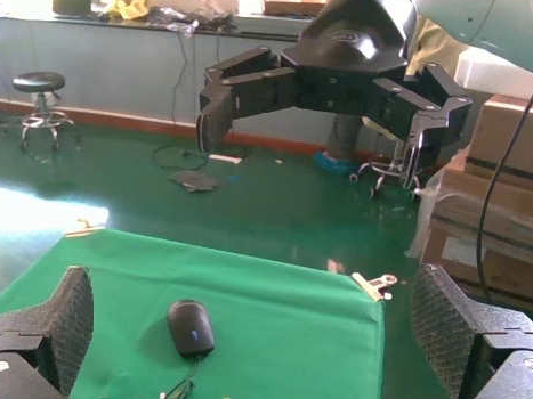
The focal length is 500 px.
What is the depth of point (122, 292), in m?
0.830
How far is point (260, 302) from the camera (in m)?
0.829
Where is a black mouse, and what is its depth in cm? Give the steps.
Pixel: (191, 326)
Edge pixels: (170, 335), (210, 323)
Apparent size = sqrt((210 - 170)^2 + (335 - 323)^2) = 42 px
Real size: about 6.0 cm
Distance = focal length * real size / apparent size = 500 * 6.0 / 42 = 71.4 cm
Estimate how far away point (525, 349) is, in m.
0.110
